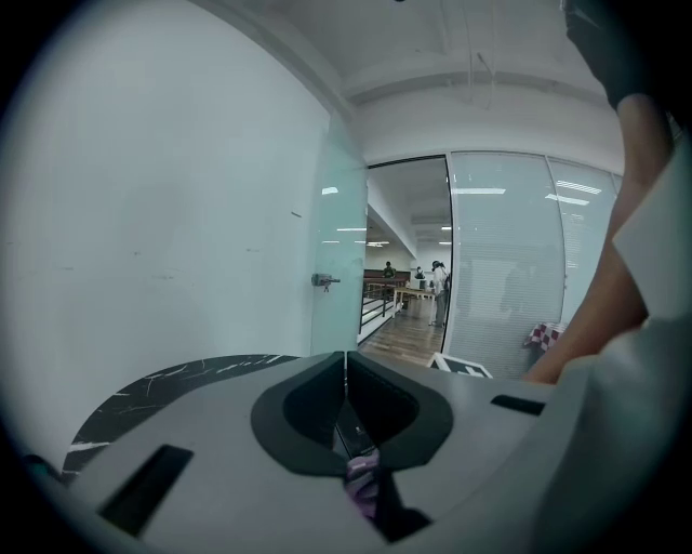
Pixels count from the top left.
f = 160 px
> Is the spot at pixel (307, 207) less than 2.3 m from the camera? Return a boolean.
true
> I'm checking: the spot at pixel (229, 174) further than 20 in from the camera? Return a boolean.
true
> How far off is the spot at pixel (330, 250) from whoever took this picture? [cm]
Depth: 130.8 cm.
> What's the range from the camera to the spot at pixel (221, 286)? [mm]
Depth: 639 mm.
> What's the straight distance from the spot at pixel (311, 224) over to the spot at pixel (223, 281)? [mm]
I'd say 687 mm.
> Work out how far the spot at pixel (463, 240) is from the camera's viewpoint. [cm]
The camera is 136.6 cm from the spot at pixel (463, 240).
